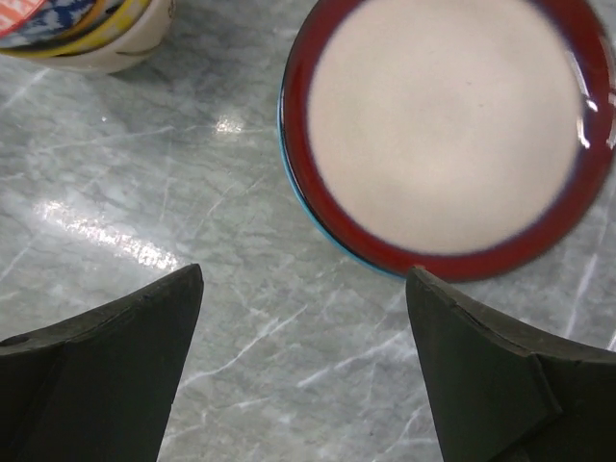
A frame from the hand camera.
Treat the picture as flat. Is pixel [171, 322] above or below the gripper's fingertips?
below

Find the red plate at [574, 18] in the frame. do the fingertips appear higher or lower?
lower

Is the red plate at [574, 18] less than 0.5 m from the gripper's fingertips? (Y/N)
Y

